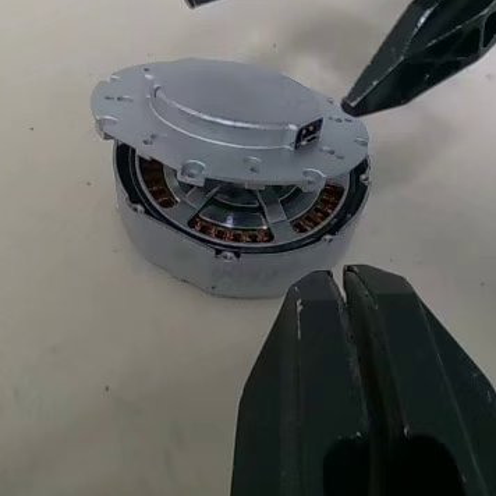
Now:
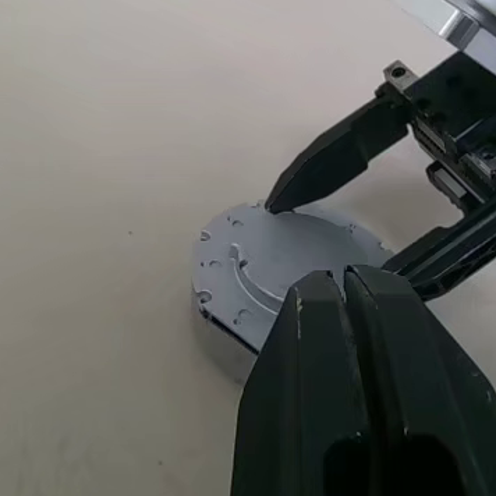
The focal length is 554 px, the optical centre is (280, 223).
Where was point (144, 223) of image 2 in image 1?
[48, 89]
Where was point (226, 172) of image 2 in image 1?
[141, 23]
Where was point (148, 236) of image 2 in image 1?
[55, 103]
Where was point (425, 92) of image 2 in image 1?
out of view
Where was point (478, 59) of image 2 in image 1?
out of view
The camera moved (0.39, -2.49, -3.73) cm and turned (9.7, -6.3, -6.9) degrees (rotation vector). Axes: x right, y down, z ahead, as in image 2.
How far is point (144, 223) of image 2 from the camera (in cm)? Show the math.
Same point in image 1: (48, 89)
Lens distortion: small
Corrected for the turn = (48, 89) rotated by (-9.7, 6.3, 6.9) degrees = (133, 167)
Disparity in y = 167 − 223 = -56 px
Pixels from centre = 167 − 223 = -56 px
Depth = (focal length × move down − pixels from centre × move ahead) ÷ disparity = (554 × (-2.49) − (-56) × (-3.73)) ÷ (-56) = (-1379.46 − 208.88) ÷ (-56) = -1588.34 ÷ (-56) = 28.4 cm
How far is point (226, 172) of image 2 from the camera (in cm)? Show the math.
Same point in image 1: (141, 23)
Lens distortion: small
Corrected for the turn = (141, 23) rotated by (-9.7, 6.3, 6.9) degrees = (227, 116)
Disparity in y = 116 − 172 = -56 px
Pixels from centre = 116 − 223 = -107 px
Depth = (focal length × move down − pixels from centre × move ahead) ÷ disparity = (554 × (-2.49) − (-107) × (-3.73)) ÷ (-56) = (-1379.46 − 399.11) ÷ (-56) = -1778.57 ÷ (-56) = 31.8 cm
